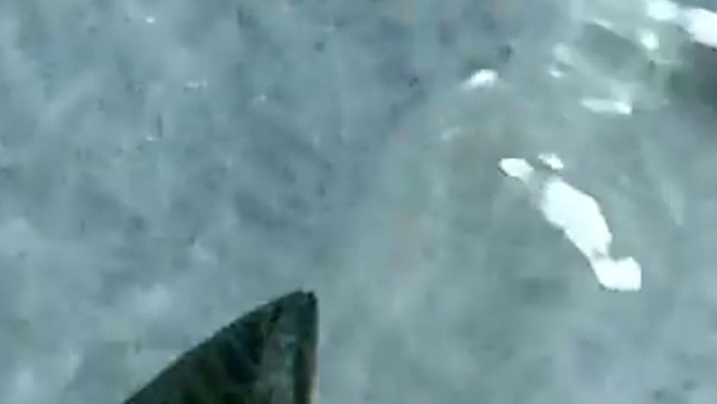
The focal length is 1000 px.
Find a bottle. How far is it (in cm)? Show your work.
Pixel: (508, 257)
Endpoints: (319, 291), (613, 378)
Size in pixels = √((613 - 319)² + (378 - 291)²) = 307 px
Physical size ≈ 4.5 cm
Depth = focal length · physical size / size in pixels = 1000 · 4.5 / 307 = 14.7 cm
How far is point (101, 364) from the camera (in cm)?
14.9
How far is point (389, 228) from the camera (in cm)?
14.5
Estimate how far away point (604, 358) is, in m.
0.148
